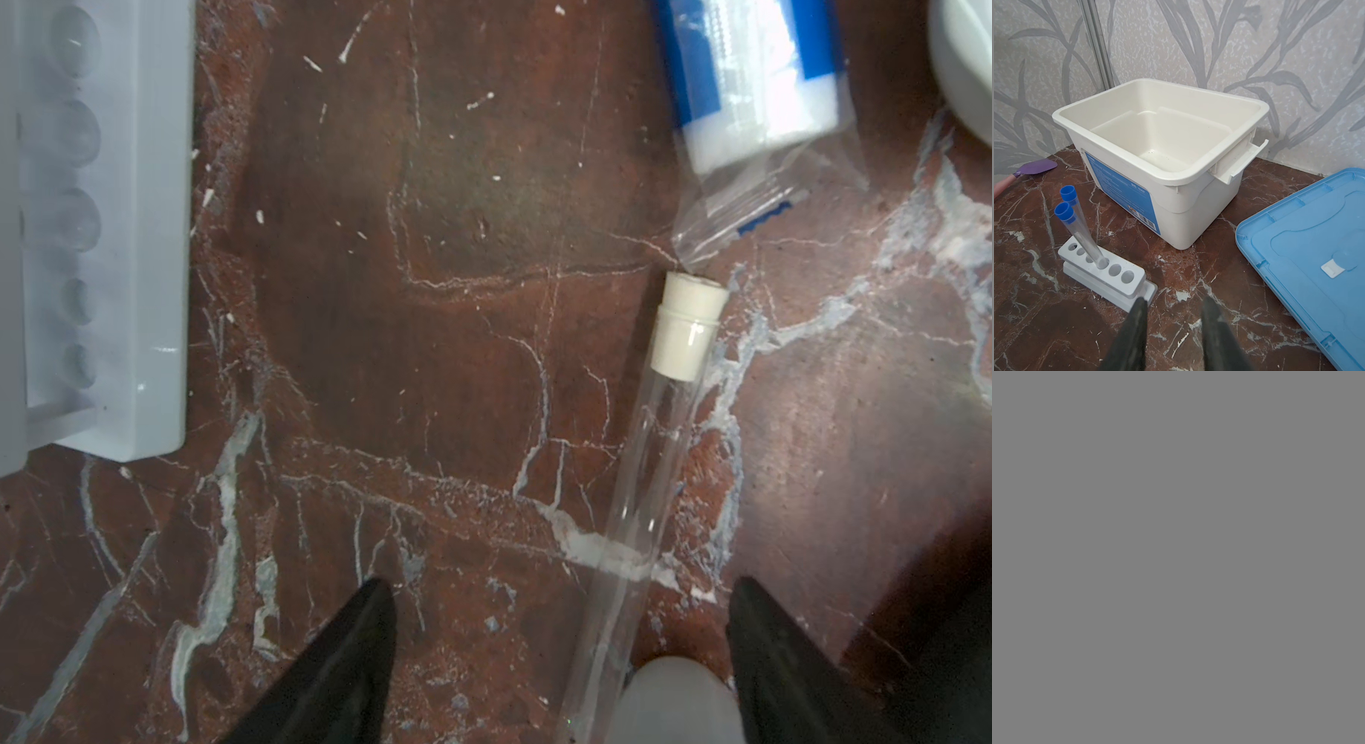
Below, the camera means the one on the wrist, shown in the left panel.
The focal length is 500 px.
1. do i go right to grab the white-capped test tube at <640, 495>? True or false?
true
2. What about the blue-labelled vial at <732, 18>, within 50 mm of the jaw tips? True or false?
false
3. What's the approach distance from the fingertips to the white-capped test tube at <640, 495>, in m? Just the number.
0.042
